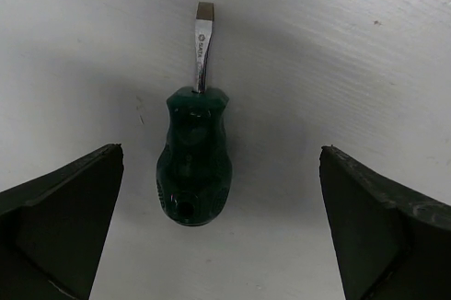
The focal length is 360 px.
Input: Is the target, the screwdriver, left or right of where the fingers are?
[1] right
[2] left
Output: [2] left
